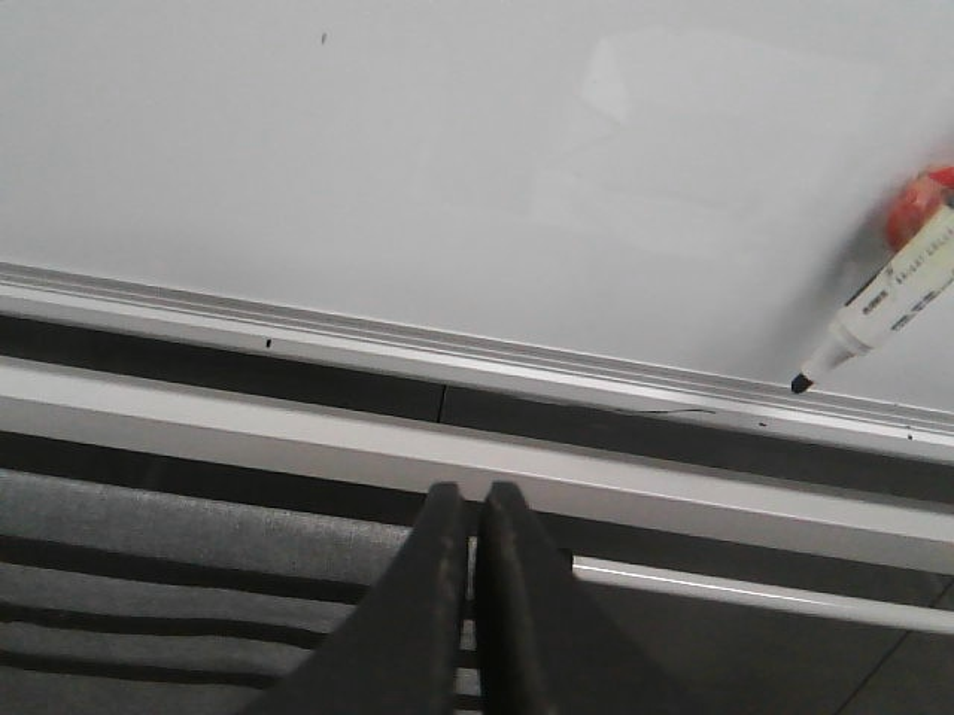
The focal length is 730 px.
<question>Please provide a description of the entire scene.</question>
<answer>A pale, smooth surface with a ridged edge fills the upper part of the view, and a white marker with a dark tip appears at the right beside a partly visible red object. Below the edge are light-coloured horizontal bars, a dark floor and grey fabric with dark stripes. The dark fingers of a gripper extend into the view from the bottom.</answer>
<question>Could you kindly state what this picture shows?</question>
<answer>The picture shows a dark gripper before the edge of a pale surface, with a white, dark-tipped marker and part of a red object at the right.</answer>
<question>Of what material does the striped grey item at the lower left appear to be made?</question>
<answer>It appears to be made of fabric.</answer>
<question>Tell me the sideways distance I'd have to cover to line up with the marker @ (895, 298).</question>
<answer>11.0 cm right</answer>
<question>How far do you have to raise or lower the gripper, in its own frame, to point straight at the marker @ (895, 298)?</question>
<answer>1.1 cm up</answer>
